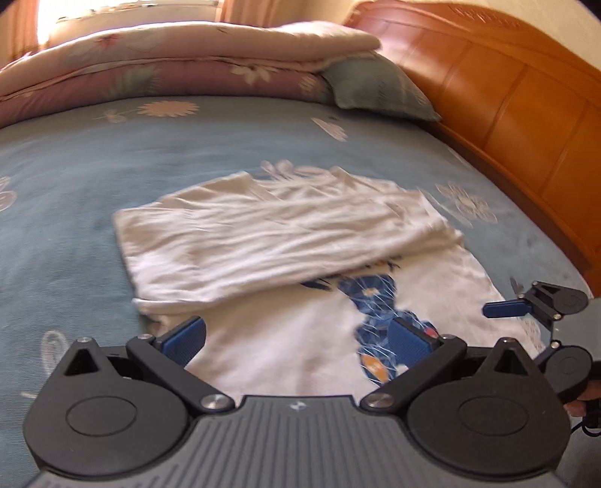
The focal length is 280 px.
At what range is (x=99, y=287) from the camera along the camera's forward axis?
0.683 ft

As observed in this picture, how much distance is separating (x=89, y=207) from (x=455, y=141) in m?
1.048

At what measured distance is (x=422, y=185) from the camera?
53.6 centimetres

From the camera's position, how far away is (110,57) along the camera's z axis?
484mm

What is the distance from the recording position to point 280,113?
64.9cm

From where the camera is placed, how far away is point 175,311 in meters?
0.204

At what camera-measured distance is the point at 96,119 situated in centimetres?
46.3

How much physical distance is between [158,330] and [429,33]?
1386mm

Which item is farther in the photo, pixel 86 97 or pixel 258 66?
pixel 258 66

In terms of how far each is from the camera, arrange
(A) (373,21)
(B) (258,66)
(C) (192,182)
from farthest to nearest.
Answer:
(A) (373,21) > (B) (258,66) > (C) (192,182)

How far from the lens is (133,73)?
54.5cm

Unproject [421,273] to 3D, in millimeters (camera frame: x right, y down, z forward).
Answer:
(152, 24, 321)

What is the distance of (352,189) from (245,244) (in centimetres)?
22.2

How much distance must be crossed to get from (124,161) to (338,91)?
2.194ft

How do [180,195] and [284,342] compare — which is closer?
[284,342]

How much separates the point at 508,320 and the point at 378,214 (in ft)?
0.804

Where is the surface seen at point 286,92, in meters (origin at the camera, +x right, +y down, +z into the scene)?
(-0.035, -0.498, 0.766)

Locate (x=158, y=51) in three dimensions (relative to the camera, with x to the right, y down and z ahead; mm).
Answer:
(-379, -551, 543)

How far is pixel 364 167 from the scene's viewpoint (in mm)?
512

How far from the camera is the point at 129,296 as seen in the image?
214 mm

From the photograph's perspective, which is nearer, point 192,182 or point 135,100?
point 192,182

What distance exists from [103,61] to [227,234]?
0.700 m

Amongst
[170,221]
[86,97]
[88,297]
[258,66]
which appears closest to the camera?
[88,297]
